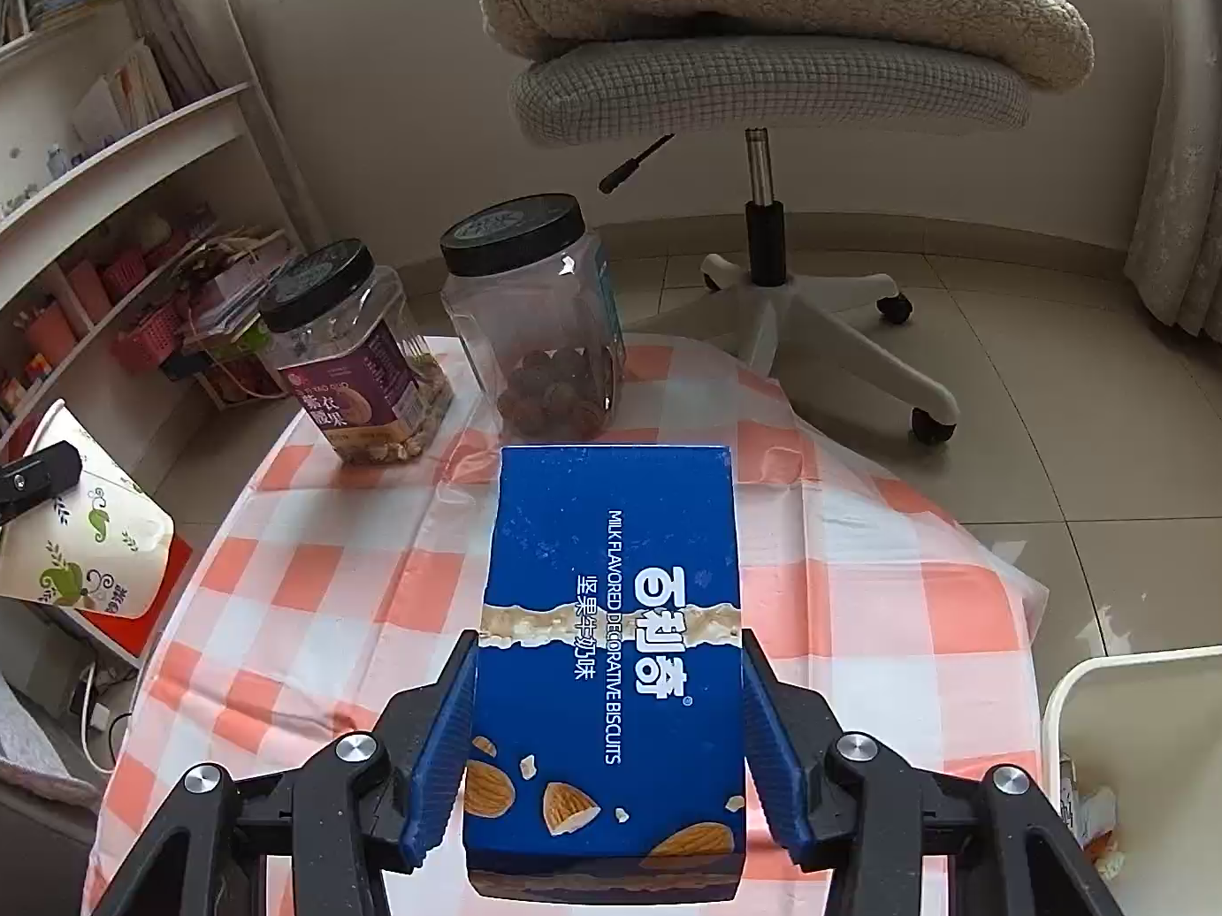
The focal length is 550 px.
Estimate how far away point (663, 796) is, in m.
0.092
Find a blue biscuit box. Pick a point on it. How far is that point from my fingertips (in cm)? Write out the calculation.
Where the fingertips would meet: at (615, 660), depth ~ 12.9 cm
Blue biscuit box: at (602, 788), depth ~ 9.4 cm
Forward = object depth - fingertip depth = 9.4 - 12.9 = -3.5 cm
Right of the fingertips ~ -0.3 cm
Down from the fingertips ~ 1.6 cm
Straight-line distance = sqrt(forward**2 + right**2 + down**2) = sqrt((-3.5)**2 + (-0.3)**2 + 1.6**2) = 3.9 cm
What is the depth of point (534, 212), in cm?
31.0
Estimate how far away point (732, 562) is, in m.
0.114
